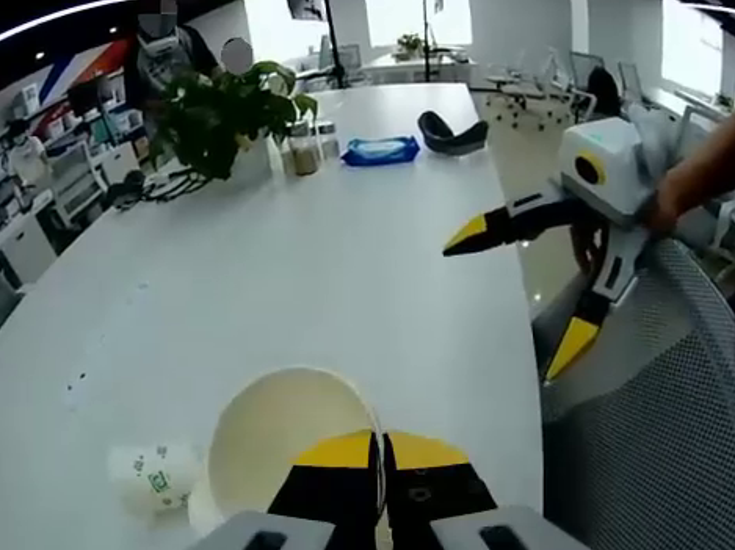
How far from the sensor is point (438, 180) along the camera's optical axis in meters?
0.62

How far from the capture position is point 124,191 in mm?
783

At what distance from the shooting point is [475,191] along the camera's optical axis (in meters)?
0.58

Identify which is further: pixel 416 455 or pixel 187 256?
pixel 187 256

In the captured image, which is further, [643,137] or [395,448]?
[643,137]

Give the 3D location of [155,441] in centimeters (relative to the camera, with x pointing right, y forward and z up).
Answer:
(-23.0, 27.2, -17.9)

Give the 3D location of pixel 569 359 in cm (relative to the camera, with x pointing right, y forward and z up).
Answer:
(13.3, 18.4, -5.6)

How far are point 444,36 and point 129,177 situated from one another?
506.7cm

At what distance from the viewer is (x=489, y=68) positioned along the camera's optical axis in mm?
4130

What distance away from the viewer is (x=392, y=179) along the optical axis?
2.132ft

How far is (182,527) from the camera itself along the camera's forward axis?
0.20 meters

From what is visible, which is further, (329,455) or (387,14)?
(387,14)

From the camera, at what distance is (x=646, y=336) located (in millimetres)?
213

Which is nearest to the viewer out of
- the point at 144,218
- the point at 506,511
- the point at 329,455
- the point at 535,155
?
the point at 506,511

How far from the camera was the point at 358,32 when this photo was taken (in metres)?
4.38

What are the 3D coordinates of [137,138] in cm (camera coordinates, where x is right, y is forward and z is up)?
(-365.1, 397.0, 213.9)

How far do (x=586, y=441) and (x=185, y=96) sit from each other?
0.86 meters

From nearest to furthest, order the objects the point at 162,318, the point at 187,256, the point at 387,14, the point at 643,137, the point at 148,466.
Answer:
the point at 643,137
the point at 148,466
the point at 162,318
the point at 187,256
the point at 387,14

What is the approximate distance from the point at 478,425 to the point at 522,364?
0.08 meters

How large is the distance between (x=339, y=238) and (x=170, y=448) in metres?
0.38

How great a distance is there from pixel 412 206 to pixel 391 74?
10.090ft

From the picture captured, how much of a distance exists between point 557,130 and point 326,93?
9.504ft

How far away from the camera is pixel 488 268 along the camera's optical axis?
1.364ft
